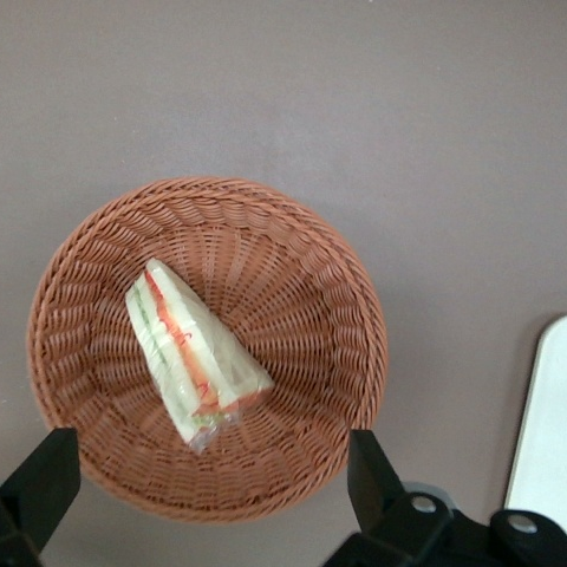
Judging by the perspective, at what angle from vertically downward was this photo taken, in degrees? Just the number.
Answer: 9
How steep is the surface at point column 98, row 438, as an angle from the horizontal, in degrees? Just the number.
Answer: 57
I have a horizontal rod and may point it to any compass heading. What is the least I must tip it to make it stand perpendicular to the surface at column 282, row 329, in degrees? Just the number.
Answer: 84
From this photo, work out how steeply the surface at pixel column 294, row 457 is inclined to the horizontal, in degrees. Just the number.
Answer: 57
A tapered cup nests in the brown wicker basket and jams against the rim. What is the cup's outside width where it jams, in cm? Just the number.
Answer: 27
